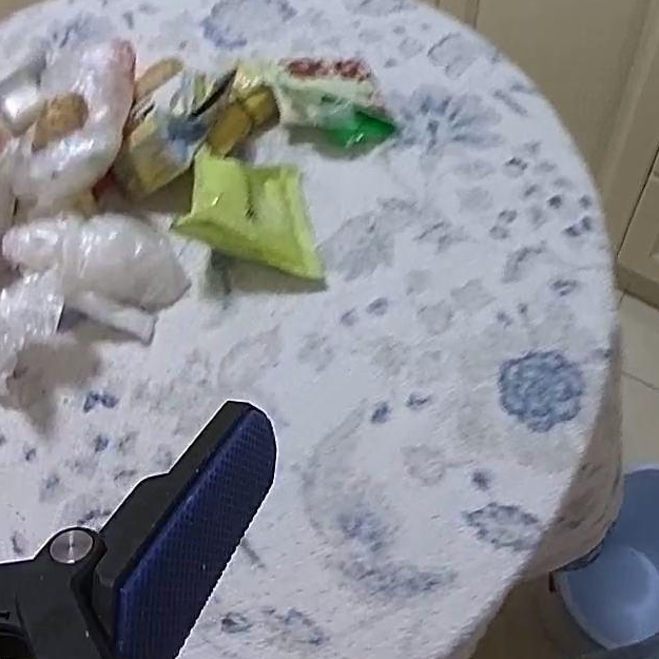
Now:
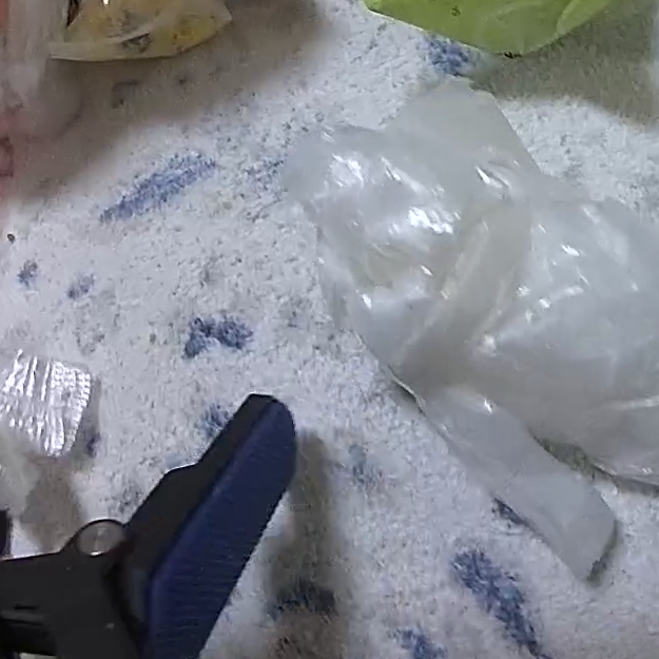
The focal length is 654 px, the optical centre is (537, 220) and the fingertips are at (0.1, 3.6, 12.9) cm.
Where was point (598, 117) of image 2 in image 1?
[291, 302]
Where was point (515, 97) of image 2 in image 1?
[250, 290]
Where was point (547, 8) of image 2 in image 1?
[263, 248]
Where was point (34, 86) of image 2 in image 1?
out of view
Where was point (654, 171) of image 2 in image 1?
[314, 331]
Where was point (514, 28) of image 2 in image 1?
[248, 255]
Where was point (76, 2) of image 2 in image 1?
[18, 204]
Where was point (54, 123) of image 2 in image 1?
out of view
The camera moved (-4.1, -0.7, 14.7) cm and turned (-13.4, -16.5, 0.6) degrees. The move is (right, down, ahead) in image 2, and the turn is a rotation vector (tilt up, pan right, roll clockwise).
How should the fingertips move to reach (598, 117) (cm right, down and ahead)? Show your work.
Match in image 1: (291, 302)
Lens distortion: too large to triangulate
Depth ≈ 15.0 cm
Right of the camera = (x − centre x) × depth ÷ focal length = (598 − 537) × 15.0 ÷ 654 = 1.4 cm
Down from the camera = (y − centre y) × depth ÷ focal length = (117 − 220) × 15.0 ÷ 654 = -2.4 cm
From the fingertips = (right, down, depth) − fingertips = (1.4, -2.4, 15.0) − (0.1, 3.6, 12.9) = (1.3, -6.0, 2.1) cm
Between the fingers? no
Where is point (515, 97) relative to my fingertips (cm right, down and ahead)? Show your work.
Match in image 1: (250, 290)
Lens distortion: too large to triangulate
Depth ≈ 15.4 cm
Right of the camera = (x − centre x) × depth ÷ focal length = (515 − 537) × 15.4 ÷ 654 = -0.5 cm
Down from the camera = (y − centre y) × depth ÷ focal length = (97 − 220) × 15.4 ÷ 654 = -2.9 cm
From the fingertips = (right, down, depth) − fingertips = (-0.5, -2.9, 15.4) − (0.1, 3.6, 12.9) = (-0.6, -6.5, 2.5) cm
Between the fingers? no
